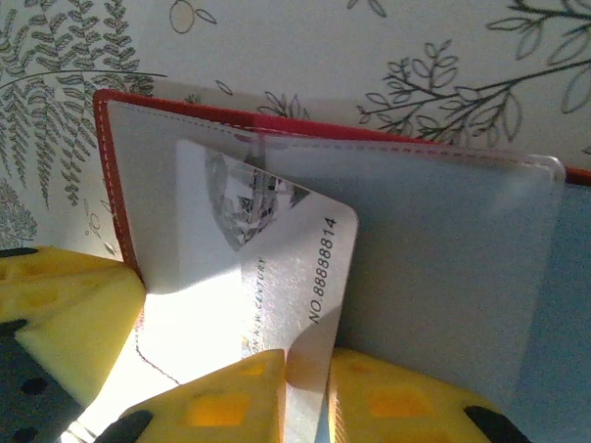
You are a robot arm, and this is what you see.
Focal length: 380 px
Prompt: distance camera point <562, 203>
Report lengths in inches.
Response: 2.3

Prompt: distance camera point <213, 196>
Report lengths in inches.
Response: 3.6

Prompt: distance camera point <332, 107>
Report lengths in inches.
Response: 3.2

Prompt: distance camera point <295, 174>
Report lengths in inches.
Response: 3.1

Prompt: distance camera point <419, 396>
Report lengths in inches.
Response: 2.7

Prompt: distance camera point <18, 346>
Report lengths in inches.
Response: 3.8

